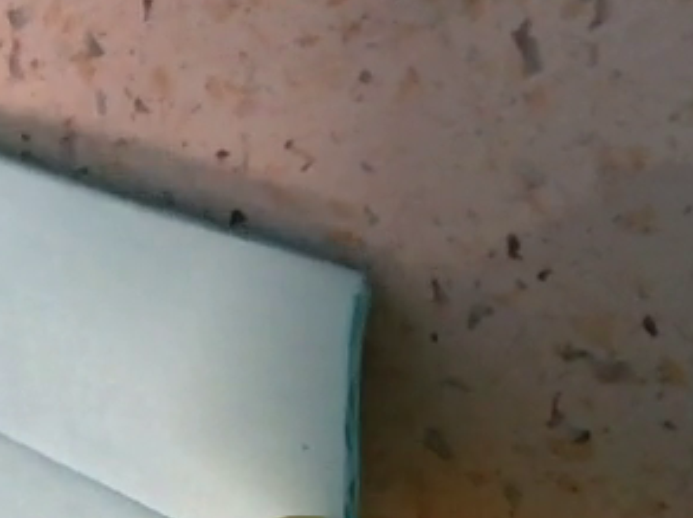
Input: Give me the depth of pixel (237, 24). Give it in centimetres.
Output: ~9.2 centimetres
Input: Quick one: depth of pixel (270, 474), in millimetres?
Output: ~105 millimetres
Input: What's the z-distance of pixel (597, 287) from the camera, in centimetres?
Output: ~8.2 centimetres
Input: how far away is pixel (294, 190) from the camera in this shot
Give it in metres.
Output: ~0.094 metres
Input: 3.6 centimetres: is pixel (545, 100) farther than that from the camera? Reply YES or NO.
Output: YES
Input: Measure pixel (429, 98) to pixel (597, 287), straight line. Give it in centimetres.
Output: ~2.3 centimetres
